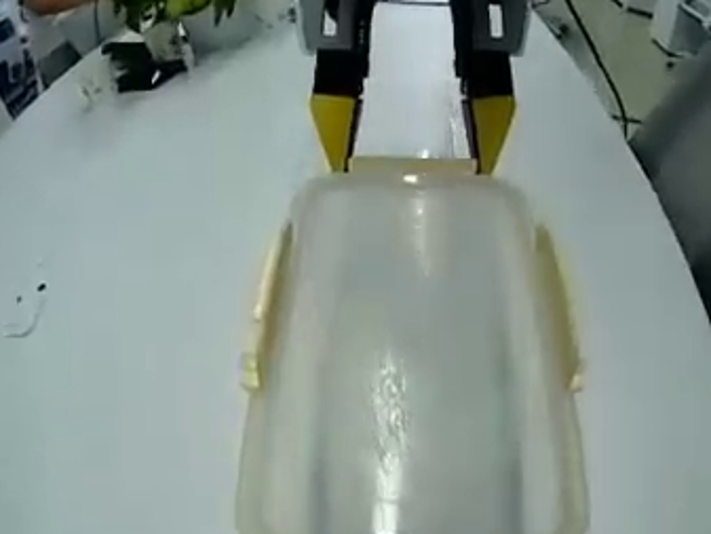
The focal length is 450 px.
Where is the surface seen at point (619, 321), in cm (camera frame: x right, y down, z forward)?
(17.8, 3.0, 26.5)

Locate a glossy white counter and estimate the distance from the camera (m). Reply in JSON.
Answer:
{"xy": [64, 467], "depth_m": 0.246}

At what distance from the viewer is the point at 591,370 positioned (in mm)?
244

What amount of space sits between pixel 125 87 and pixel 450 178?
72.4 centimetres

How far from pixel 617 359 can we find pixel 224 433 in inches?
9.93

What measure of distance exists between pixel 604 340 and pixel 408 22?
25.52 inches

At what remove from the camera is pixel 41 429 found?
0.269 meters

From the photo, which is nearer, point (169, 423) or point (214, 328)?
point (169, 423)

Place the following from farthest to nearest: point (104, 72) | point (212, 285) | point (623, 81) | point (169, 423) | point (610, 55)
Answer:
point (610, 55)
point (623, 81)
point (104, 72)
point (212, 285)
point (169, 423)

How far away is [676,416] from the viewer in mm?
215

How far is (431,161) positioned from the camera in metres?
0.217

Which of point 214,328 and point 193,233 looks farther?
point 193,233

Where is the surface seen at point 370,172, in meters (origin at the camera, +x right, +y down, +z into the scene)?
(0.006, -0.047, 0.215)

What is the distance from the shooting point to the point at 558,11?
9.268ft

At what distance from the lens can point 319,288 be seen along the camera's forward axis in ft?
0.573

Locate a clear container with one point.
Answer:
[412,383]

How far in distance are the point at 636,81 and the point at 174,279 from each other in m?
2.872

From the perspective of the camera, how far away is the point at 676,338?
0.251 meters

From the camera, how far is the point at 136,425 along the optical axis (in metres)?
0.260
